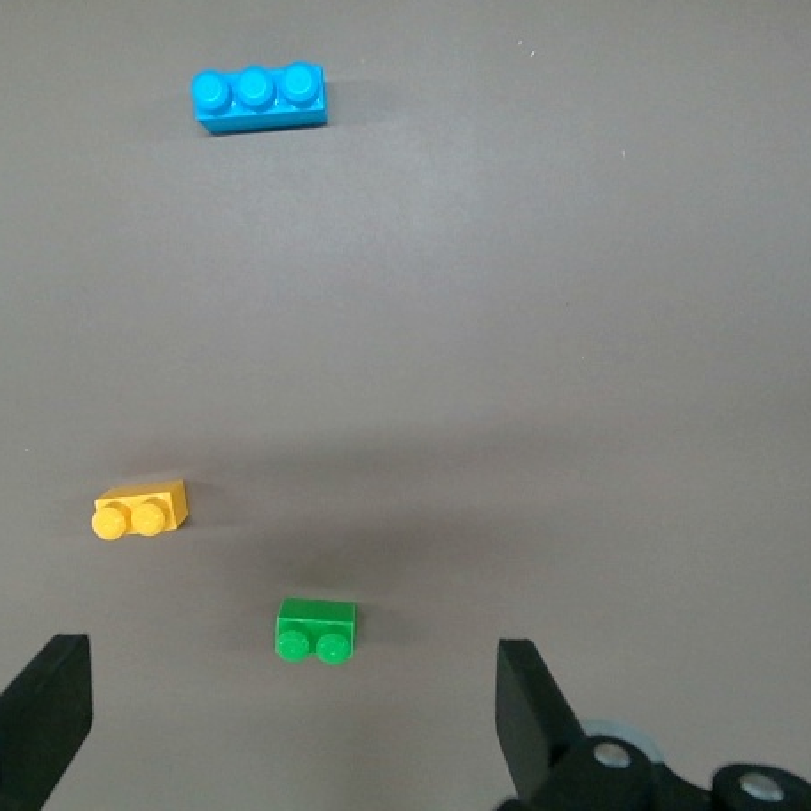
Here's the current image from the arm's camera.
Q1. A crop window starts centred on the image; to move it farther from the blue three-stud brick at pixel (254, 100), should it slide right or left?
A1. right

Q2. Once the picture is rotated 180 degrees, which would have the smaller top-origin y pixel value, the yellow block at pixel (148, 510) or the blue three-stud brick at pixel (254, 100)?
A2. the yellow block

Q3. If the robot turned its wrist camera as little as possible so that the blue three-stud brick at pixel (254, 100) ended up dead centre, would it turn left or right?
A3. left

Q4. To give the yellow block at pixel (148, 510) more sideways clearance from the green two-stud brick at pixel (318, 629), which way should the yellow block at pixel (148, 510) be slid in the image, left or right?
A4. left

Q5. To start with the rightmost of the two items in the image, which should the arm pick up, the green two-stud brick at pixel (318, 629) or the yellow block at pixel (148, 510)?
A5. the green two-stud brick

